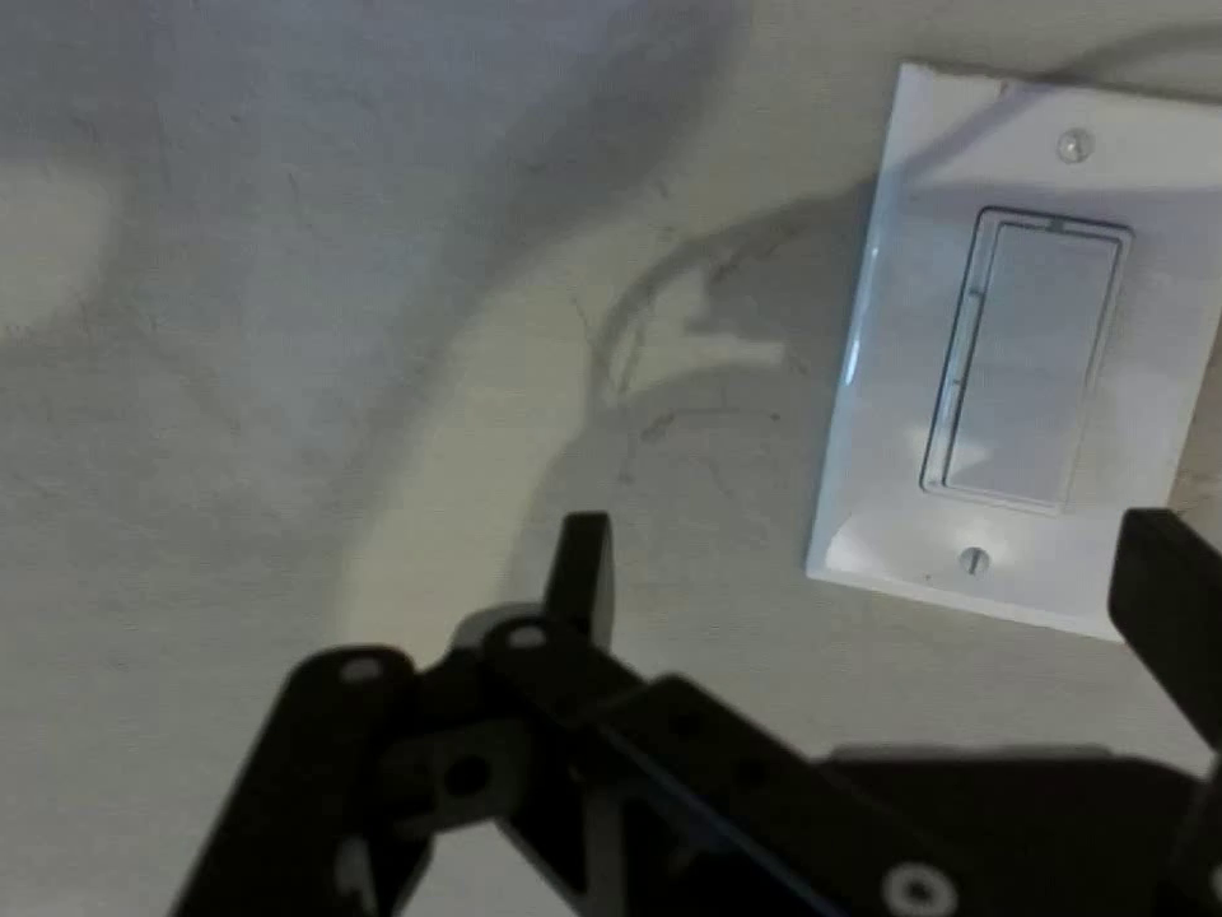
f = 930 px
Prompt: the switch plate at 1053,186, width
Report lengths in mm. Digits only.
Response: 78

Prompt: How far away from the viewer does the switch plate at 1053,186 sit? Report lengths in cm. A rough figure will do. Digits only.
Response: 20

